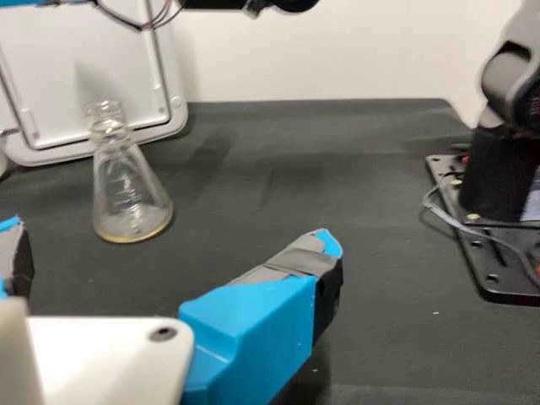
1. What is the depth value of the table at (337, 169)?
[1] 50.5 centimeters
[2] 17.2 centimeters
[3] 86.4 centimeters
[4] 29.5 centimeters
1
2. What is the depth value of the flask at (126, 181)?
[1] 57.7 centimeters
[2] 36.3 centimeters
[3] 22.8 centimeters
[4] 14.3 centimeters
2
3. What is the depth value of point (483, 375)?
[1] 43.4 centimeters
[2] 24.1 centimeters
2
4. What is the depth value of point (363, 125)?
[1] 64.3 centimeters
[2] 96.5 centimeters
1
